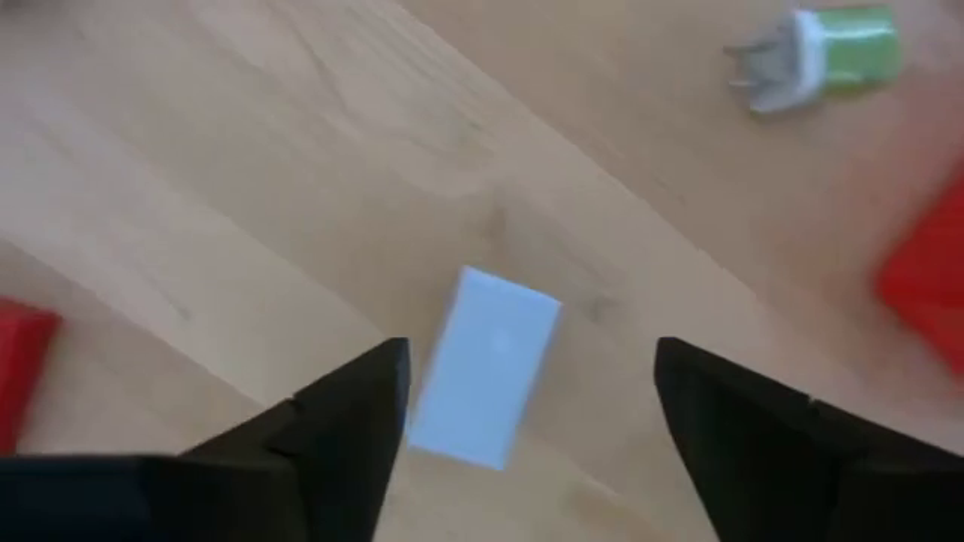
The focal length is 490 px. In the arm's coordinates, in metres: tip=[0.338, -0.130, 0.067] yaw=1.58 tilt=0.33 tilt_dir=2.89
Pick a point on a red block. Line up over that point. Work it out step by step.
Red block: pixel (27, 324)
Spot straight below the gripper: (501, 321)
Error right in the picture: about -0.149 m
Error up in the picture: about 0.001 m
Picture right, in the arm's axes = (cos(yaw), sin(yaw)) = (cos(1.58), sin(1.58)) = (-0.009, 1.000)
Picture up, in the arm's axes = (-sin(yaw), cos(yaw)) = (-1.000, -0.009)
Move = error right * picture right + error up * picture up = -0.149 * (-0.009, 1.000) + 0.001 * (-1.000, -0.009) = (0.000, -0.149) m
Goal = tip + move = (0.338, -0.130) + (0.000, -0.149) = (0.338, -0.279) m
Distance to move = sqrt(0.000^2 + (-0.149)^2) = 0.149 m
Lined up to begin with (within 0.02 m)? 0.149 >= 0.02, so no
